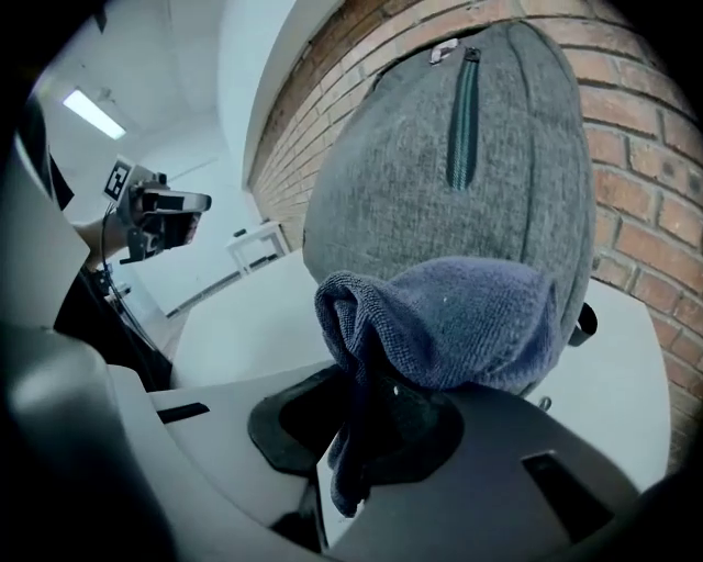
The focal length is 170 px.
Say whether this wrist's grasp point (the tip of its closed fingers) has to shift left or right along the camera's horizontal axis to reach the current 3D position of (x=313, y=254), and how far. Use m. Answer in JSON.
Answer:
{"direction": "left", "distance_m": 0.047}

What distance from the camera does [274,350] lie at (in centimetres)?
18.9

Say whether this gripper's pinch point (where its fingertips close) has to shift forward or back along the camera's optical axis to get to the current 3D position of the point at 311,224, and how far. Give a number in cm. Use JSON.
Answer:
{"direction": "forward", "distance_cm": 7.8}

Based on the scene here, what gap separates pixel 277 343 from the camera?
0.199 meters

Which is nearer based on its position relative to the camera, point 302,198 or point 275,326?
point 275,326

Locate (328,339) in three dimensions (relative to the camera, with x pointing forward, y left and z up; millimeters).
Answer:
(99, 19, -37)

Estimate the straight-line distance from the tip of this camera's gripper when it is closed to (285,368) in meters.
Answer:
0.107

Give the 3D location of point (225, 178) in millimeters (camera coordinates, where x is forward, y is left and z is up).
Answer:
(2162, 2341, 1772)

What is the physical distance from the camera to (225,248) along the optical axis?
1.355 meters

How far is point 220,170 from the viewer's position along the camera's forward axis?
2060 mm

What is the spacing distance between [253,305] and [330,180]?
0.891 feet

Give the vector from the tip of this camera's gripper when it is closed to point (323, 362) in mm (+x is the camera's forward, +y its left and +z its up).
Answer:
(56, 32, -35)

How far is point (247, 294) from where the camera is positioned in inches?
13.36

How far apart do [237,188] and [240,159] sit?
1.613m

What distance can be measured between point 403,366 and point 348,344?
0.113 feet

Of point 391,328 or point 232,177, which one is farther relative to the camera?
point 232,177

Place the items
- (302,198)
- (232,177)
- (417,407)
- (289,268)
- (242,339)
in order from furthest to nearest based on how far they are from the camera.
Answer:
(232,177) > (302,198) > (289,268) > (242,339) > (417,407)

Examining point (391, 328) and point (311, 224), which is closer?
point (391, 328)

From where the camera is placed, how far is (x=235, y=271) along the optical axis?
2.841 metres

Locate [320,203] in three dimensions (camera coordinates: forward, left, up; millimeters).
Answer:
(169, 43, 83)

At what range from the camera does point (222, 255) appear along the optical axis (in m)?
2.601

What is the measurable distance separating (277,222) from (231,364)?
5.858 ft

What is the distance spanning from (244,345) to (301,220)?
97.9 cm

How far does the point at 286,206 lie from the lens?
3.810 feet

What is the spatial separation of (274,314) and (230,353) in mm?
91

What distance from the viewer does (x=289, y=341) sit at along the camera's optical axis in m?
0.197

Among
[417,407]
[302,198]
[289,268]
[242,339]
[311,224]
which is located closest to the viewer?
[417,407]
